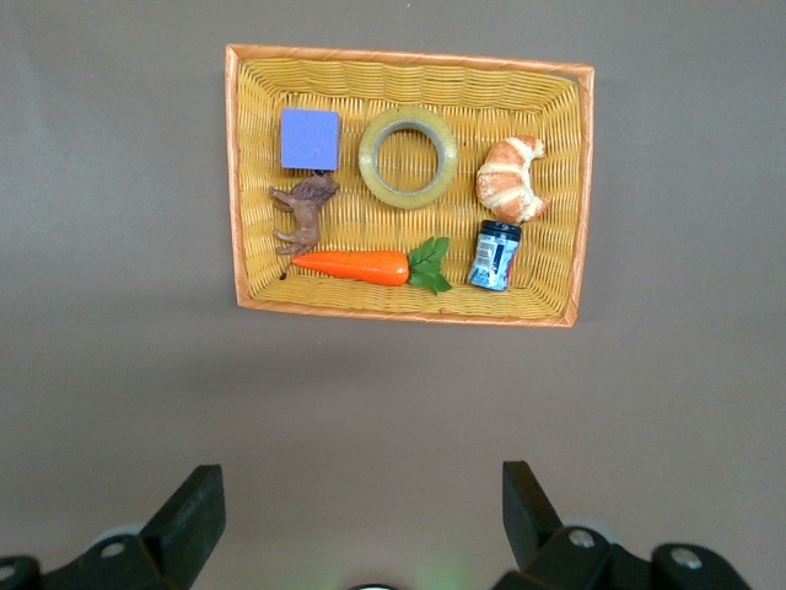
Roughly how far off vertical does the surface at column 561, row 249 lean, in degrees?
26
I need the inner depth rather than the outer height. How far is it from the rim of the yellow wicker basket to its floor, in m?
0.07
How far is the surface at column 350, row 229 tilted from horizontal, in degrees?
1
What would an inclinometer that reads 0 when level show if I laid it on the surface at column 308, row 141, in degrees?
2
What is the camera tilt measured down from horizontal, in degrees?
80
